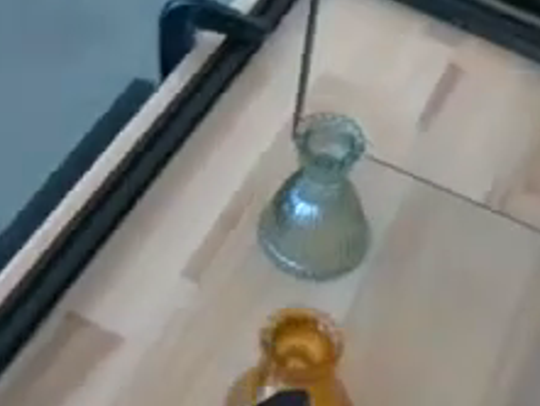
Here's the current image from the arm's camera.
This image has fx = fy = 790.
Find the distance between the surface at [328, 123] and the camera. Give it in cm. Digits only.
47.5
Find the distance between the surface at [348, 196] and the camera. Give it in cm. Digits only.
48.1
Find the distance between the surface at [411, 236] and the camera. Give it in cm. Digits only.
53.9
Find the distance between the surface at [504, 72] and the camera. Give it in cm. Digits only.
72.7
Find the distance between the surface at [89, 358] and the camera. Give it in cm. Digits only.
52.3
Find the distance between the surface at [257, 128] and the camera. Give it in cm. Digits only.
66.0
